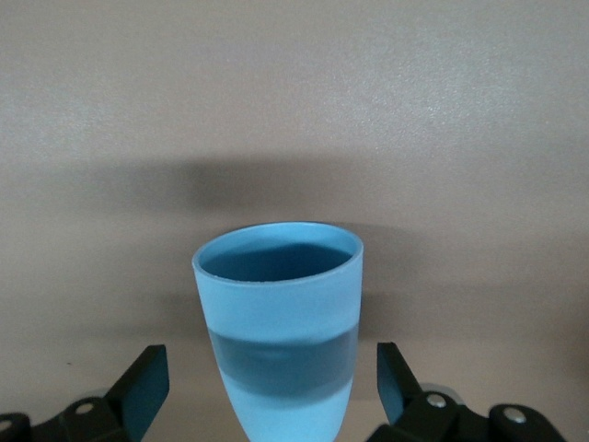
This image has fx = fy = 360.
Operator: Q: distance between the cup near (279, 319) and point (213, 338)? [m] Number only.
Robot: 0.041
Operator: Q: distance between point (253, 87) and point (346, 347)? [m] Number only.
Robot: 0.141
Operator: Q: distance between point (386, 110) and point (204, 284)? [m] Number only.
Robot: 0.126
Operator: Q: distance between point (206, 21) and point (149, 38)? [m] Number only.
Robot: 0.032
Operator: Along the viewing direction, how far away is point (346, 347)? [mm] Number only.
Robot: 170
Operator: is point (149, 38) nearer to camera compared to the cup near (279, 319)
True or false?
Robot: False
